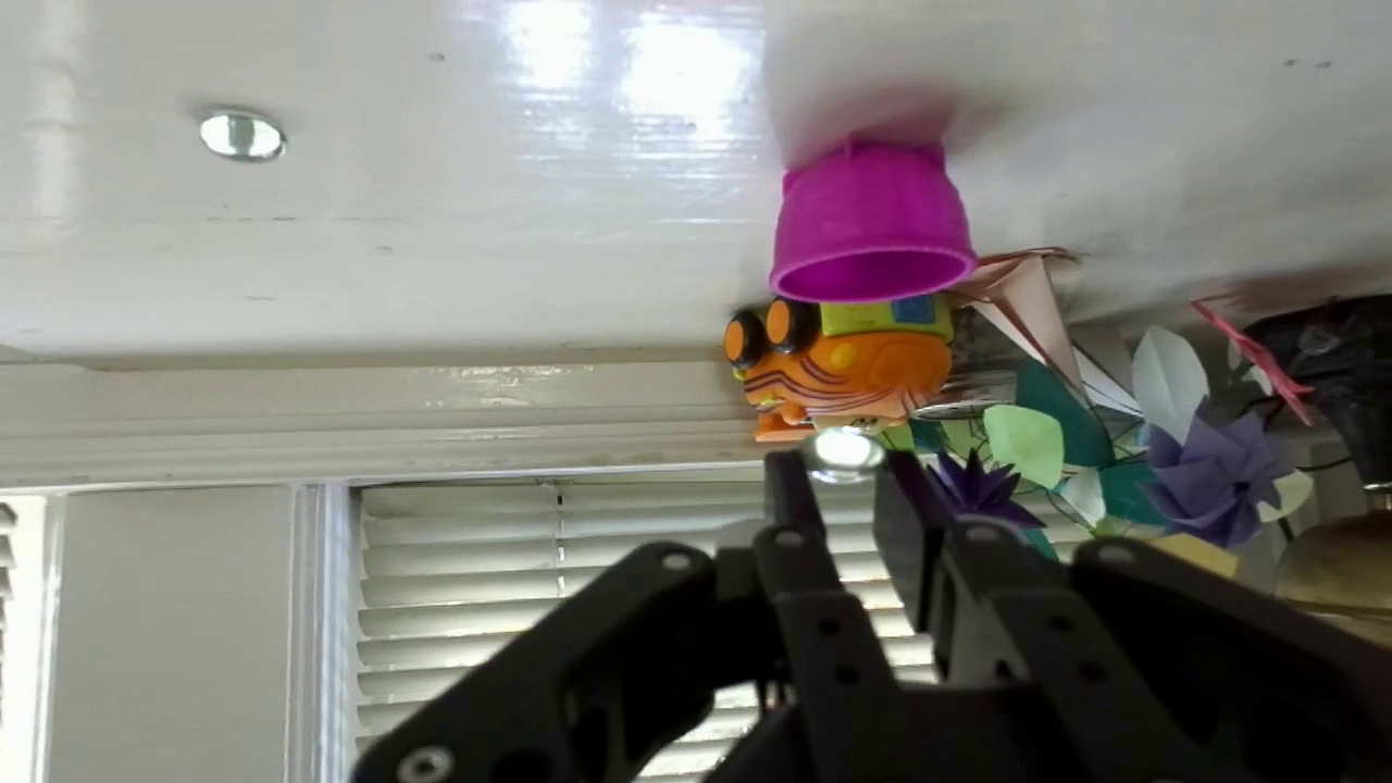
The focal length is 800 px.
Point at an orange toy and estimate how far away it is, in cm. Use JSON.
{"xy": [848, 376], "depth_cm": 35.8}
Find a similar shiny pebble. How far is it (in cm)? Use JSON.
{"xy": [241, 137], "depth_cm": 19.6}
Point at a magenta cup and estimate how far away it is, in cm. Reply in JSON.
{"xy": [873, 218], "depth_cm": 20.9}
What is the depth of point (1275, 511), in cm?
32.5
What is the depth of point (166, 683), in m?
0.47
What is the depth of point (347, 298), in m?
0.35
